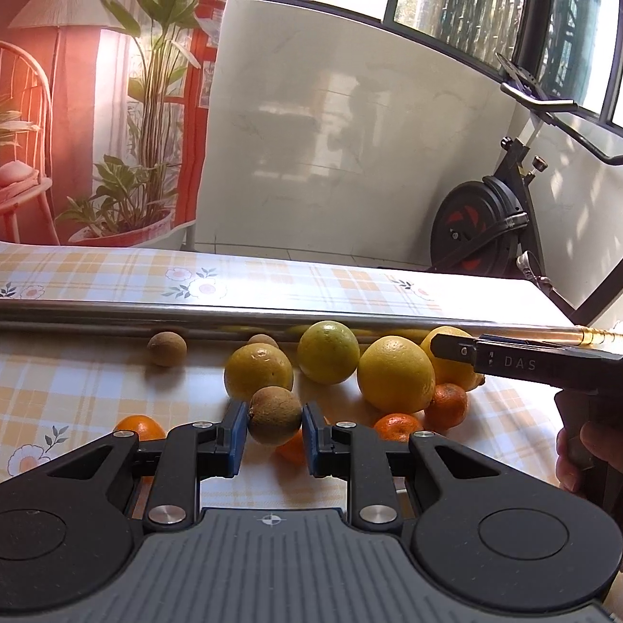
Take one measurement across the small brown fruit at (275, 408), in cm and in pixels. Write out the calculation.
Physical span ~ 2.5 cm
Opposite edges: (272, 445), (277, 387)
Span in pixels = sqrt((277 - 272)**2 + (445 - 387)**2) = 58 px
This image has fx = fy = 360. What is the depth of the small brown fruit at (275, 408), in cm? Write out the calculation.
Depth = focal length * physical span / span in pixels = 360 * 2.5 / 58 = 15.5 cm
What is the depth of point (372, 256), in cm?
156.2
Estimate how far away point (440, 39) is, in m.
1.04
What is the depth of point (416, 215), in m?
1.45
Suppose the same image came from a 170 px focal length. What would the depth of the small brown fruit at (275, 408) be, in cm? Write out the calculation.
Depth = focal length * physical span / span in pixels = 170 * 2.5 / 58 = 7.3 cm
